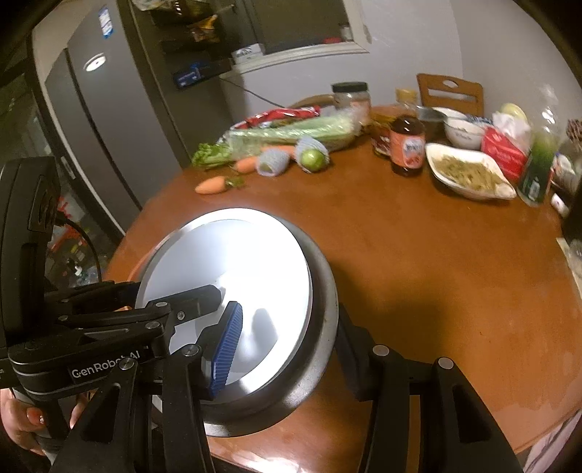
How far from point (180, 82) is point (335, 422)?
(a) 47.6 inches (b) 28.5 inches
a
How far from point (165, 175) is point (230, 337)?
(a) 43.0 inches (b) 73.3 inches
a
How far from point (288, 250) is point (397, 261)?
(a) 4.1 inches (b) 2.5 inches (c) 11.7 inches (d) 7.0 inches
d
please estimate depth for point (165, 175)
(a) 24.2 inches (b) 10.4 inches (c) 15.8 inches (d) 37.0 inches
d
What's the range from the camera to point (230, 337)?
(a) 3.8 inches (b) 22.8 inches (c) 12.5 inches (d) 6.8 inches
a
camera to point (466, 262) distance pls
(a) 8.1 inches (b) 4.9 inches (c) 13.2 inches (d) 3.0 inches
a
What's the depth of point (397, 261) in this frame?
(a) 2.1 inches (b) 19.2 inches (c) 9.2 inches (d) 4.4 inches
c
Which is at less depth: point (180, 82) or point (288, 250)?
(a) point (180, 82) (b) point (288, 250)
b
